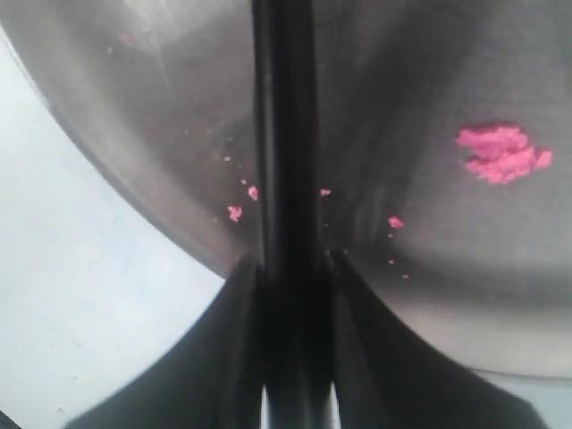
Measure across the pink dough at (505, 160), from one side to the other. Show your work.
True span ≈ 1.5 cm
Edges: (502, 125), (508, 182)
Span in pixels = √((508 − 502)² + (182 − 125)²) = 57 px
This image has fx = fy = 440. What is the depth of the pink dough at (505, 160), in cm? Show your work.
Distance from the camera = focal length × true span / span in pixels = 440 × 1.5 / 57 = 11.6 cm
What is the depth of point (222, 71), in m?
0.117
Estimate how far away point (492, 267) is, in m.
0.123
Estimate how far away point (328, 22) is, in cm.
10.8
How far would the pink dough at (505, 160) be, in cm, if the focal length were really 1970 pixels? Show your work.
Distance from the camera = focal length × true span / span in pixels = 1970 × 1.5 / 57 = 51.8 cm
